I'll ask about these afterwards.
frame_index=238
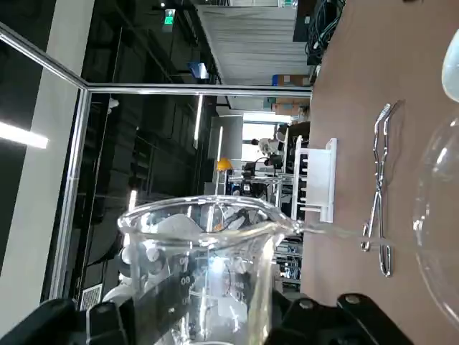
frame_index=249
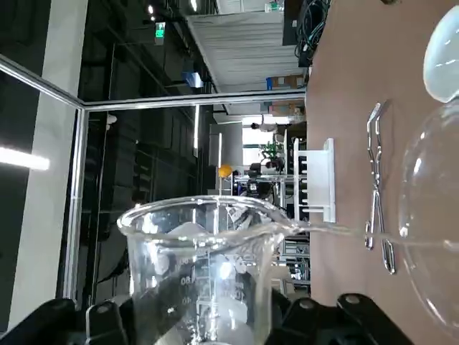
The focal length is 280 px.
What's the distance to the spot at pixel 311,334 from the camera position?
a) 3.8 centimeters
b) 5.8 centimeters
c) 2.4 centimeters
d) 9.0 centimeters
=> d) 9.0 centimeters
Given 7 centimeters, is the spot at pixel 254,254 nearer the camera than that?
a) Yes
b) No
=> b) No
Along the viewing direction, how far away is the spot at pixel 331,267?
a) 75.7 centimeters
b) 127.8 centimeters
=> a) 75.7 centimeters
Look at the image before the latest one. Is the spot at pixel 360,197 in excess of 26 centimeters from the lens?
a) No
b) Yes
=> b) Yes
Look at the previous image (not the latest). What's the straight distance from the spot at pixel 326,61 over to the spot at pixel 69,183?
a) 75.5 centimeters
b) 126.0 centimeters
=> b) 126.0 centimeters
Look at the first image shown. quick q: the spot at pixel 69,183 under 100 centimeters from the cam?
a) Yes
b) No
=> b) No
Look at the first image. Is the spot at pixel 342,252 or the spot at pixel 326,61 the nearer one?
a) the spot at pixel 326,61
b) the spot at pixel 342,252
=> b) the spot at pixel 342,252
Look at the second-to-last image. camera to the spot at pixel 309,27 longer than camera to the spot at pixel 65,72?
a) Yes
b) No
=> b) No
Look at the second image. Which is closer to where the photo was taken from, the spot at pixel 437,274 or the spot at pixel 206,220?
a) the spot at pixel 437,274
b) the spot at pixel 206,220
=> b) the spot at pixel 206,220
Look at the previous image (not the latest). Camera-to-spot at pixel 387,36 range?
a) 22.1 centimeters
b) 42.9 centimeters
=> b) 42.9 centimeters
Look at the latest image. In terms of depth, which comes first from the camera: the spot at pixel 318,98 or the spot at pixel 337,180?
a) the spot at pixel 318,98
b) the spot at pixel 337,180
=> b) the spot at pixel 337,180
